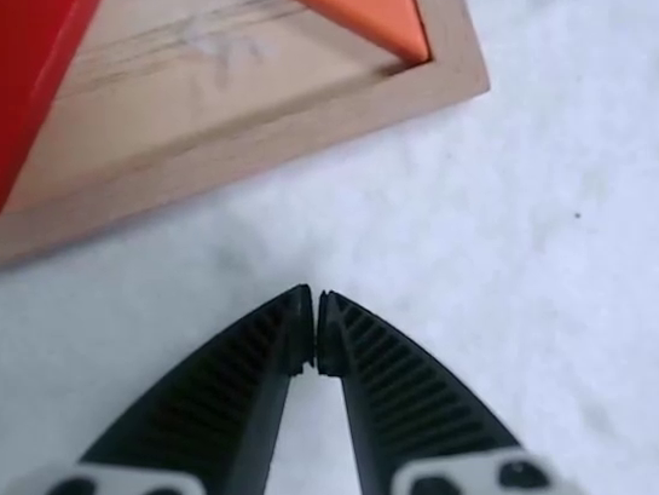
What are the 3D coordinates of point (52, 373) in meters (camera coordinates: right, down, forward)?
(-0.072, 0.033, 0.146)

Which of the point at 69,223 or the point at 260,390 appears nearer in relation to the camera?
the point at 260,390

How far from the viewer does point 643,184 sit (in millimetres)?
155

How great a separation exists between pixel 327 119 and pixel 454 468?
86 millimetres

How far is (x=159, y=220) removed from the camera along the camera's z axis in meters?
0.146

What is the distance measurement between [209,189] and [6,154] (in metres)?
0.048

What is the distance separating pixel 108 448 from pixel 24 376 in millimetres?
75

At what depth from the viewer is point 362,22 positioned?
138 mm

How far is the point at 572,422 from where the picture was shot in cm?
15.6

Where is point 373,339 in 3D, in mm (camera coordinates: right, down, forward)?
(9, 20, 117)

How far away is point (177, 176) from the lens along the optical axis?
13.5 cm

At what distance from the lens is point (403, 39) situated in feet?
0.451

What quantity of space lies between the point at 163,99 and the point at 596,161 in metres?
0.120

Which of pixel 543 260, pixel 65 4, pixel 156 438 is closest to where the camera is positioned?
pixel 156 438

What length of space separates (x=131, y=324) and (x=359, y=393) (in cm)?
7.4

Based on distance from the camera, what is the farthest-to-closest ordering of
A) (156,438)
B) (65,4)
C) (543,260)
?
(543,260), (65,4), (156,438)

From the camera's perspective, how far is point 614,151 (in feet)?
0.504

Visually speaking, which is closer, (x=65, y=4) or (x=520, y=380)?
(x=65, y=4)

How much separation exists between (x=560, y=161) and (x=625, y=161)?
0.063 feet

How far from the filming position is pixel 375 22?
0.137 meters

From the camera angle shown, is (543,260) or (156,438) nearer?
(156,438)

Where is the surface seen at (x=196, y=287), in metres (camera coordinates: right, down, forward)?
(-0.036, 0.011, 0.148)

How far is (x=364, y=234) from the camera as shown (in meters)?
0.149
